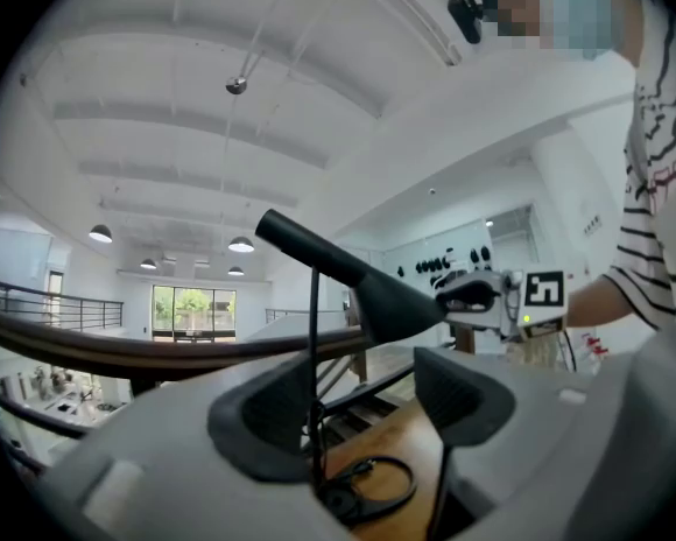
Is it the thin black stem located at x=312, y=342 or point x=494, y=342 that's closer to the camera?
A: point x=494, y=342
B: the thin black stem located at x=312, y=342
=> B
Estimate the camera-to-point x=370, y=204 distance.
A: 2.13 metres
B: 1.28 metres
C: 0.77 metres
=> A
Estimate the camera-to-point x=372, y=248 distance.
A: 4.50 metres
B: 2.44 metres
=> A
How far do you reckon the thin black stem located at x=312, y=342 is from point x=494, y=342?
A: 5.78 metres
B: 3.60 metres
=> B
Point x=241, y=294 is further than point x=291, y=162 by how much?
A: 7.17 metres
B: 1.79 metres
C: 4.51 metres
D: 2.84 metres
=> D
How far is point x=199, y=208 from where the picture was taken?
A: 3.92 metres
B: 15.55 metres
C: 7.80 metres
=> A
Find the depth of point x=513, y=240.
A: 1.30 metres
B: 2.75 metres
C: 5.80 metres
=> B
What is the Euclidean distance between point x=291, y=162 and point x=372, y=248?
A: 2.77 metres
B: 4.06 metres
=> A
